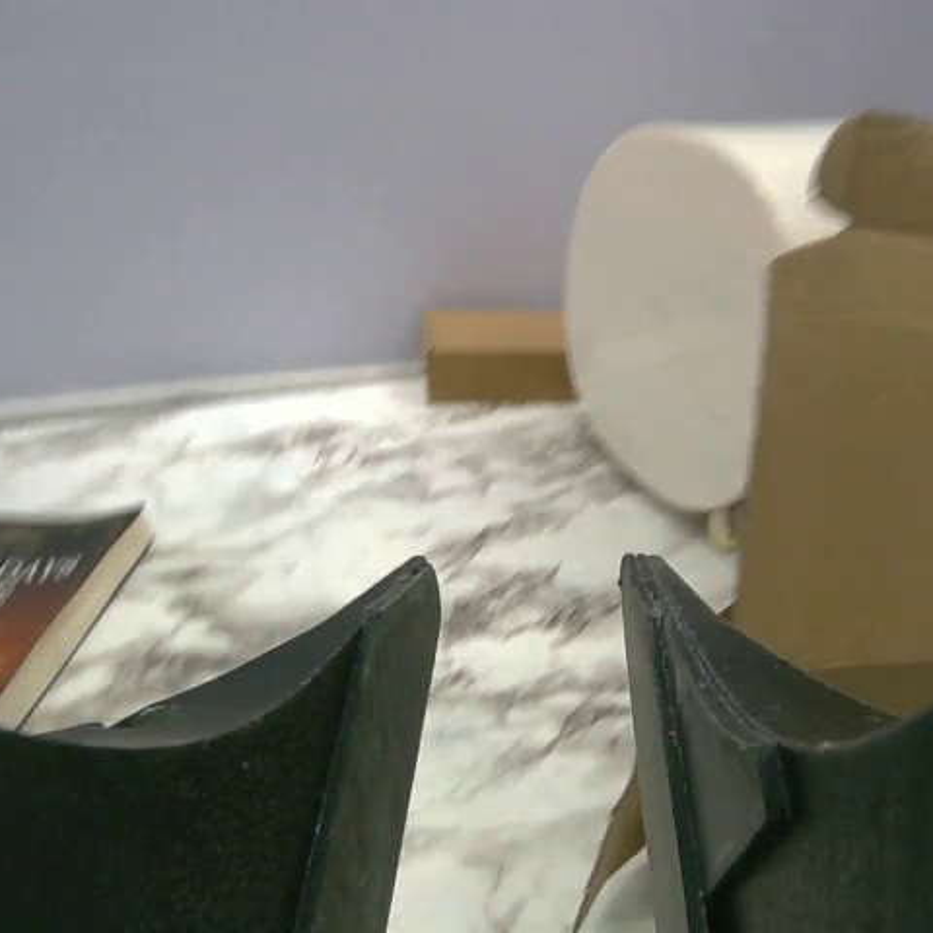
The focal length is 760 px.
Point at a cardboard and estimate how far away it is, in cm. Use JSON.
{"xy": [496, 354], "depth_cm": 63.7}
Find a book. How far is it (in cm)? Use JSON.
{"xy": [26, 584], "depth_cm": 40.7}
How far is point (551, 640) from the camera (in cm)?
42.8
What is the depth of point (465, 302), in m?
0.722
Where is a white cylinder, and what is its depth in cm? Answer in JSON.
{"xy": [687, 208], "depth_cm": 43.8}
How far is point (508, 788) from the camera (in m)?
0.346
